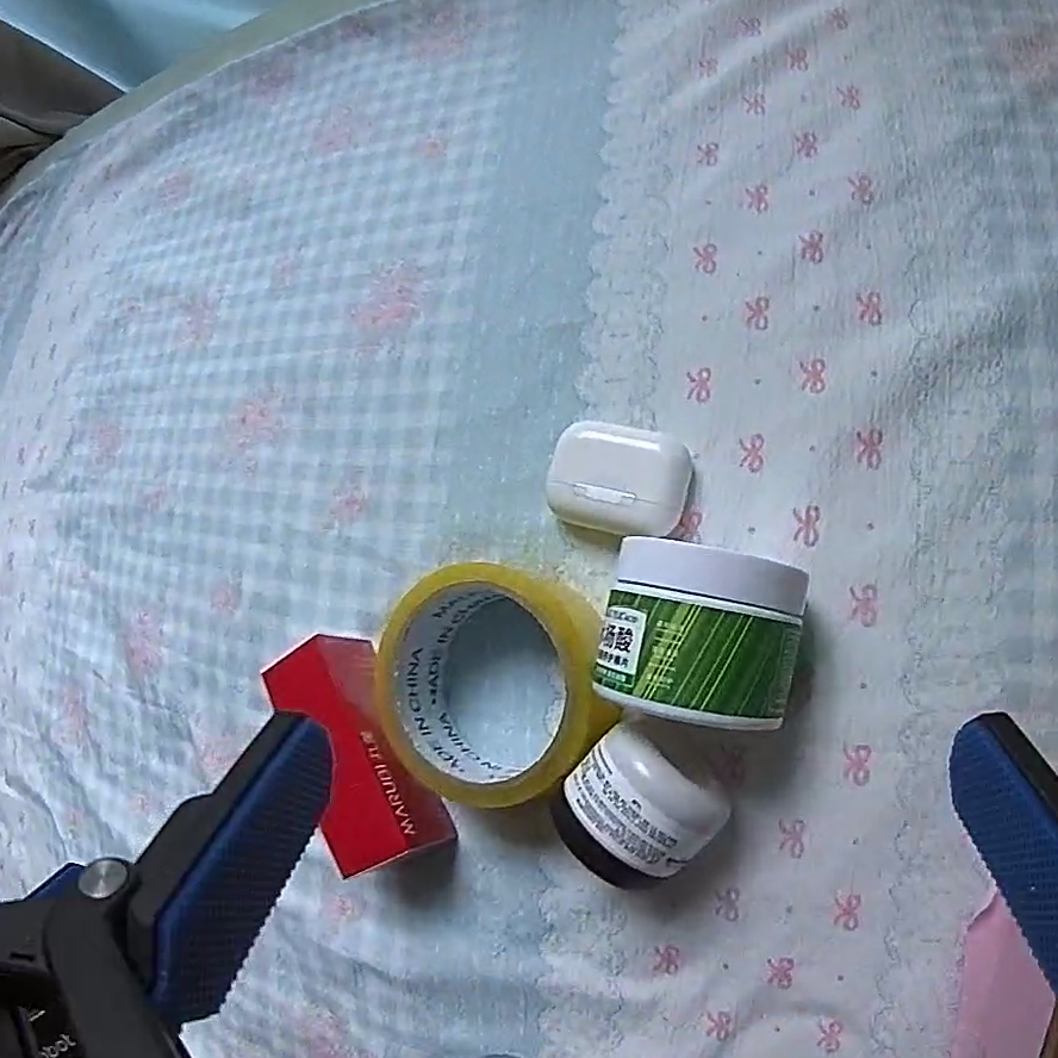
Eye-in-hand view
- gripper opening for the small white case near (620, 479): 5.7 cm
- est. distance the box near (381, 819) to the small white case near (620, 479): 16.7 cm
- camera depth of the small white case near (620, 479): 28.3 cm
